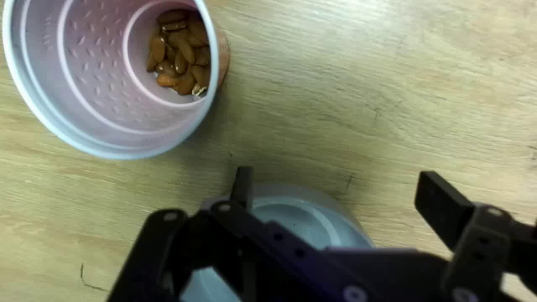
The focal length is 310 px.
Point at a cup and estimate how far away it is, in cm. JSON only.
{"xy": [92, 84], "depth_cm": 17.6}
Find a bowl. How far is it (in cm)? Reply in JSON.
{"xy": [302, 222], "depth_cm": 26.3}
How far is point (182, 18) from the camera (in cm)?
21.7
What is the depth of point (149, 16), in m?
0.210
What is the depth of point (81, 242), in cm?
29.9
